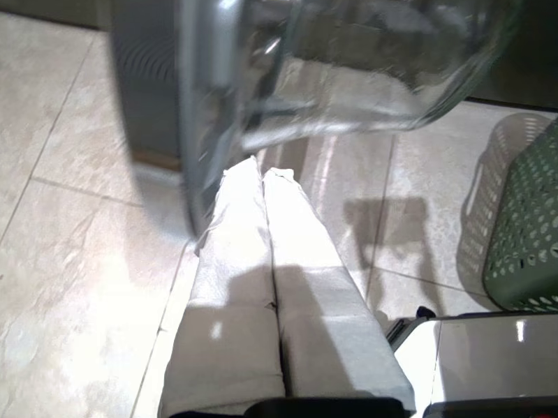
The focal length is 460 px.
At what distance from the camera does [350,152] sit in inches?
35.20

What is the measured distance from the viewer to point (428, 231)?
0.861m

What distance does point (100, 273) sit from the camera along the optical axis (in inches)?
31.00

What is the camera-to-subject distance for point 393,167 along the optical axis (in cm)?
89.3

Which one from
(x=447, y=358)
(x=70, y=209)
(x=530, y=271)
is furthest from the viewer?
(x=70, y=209)

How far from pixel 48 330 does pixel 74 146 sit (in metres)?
0.358

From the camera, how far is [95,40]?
3.156 feet

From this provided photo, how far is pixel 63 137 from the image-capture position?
2.864ft

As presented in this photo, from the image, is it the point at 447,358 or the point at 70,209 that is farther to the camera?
the point at 70,209

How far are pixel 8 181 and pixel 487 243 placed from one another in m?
0.902

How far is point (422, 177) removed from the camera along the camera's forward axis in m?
0.894

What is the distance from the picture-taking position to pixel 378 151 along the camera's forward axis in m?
0.901

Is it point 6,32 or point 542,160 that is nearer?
point 542,160

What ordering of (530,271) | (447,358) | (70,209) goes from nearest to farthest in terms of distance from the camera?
(447,358)
(530,271)
(70,209)

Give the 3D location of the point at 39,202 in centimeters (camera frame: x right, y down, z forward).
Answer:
(-46.1, -1.3, 82.4)

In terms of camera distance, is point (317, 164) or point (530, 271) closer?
point (530, 271)

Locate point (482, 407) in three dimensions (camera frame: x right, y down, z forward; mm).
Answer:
(210, 208, 507)

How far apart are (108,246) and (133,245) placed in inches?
1.78

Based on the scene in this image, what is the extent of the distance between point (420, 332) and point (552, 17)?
1.747 ft

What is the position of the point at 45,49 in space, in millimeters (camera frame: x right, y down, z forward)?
(-516, -353, 942)

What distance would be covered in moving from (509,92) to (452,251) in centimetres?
33.2

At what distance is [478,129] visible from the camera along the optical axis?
0.939 meters

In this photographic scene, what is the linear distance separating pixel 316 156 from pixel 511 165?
36.5 centimetres
